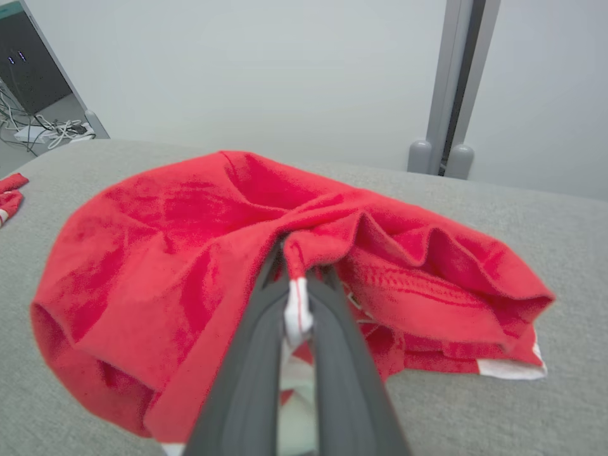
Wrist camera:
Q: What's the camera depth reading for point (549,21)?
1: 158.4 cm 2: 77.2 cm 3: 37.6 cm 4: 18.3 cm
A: 3: 37.6 cm
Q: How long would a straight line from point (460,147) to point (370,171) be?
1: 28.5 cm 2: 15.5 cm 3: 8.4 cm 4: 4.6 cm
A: 1: 28.5 cm
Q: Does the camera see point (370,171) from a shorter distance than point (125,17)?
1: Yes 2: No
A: 1: Yes
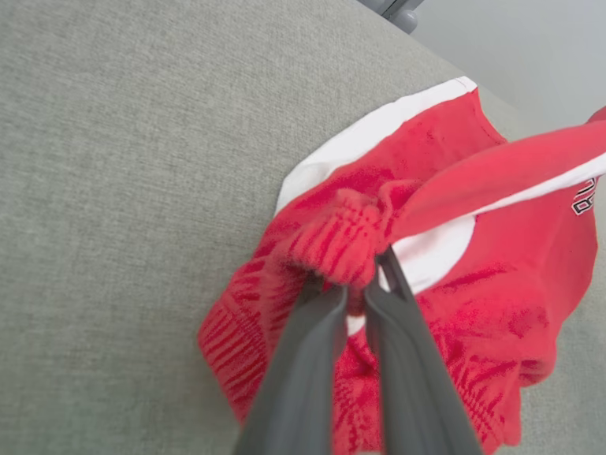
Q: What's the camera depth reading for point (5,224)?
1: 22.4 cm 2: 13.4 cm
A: 2: 13.4 cm
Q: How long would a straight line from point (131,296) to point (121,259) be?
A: 1.3 cm
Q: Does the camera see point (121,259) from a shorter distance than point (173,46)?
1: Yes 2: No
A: 1: Yes
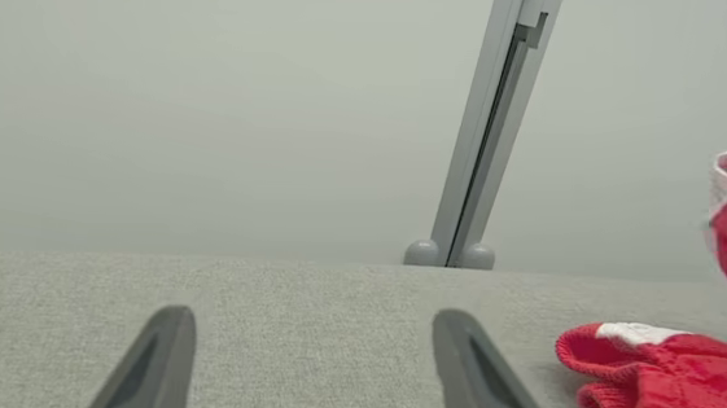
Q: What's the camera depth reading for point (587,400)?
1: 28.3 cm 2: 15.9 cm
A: 1: 28.3 cm
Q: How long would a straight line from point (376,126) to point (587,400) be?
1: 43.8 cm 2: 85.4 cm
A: 1: 43.8 cm
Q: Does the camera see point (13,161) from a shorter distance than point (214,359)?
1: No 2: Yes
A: 1: No
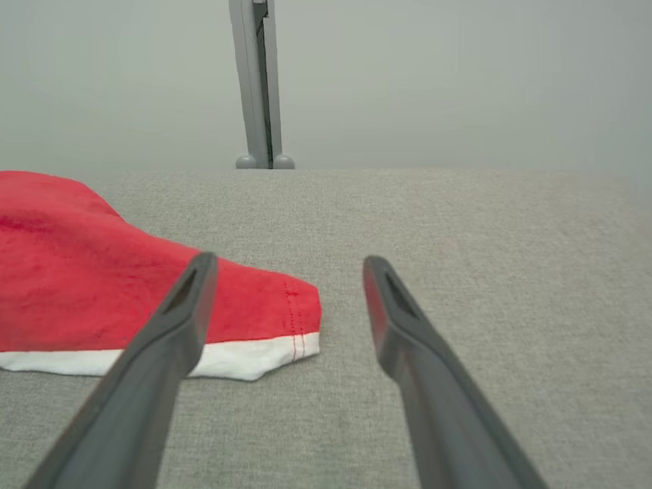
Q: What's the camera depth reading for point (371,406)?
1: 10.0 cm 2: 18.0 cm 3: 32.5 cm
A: 2: 18.0 cm
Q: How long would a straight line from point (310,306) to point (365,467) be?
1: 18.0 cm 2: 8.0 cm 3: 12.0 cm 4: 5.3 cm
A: 2: 8.0 cm
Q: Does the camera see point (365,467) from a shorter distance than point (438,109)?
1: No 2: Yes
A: 2: Yes
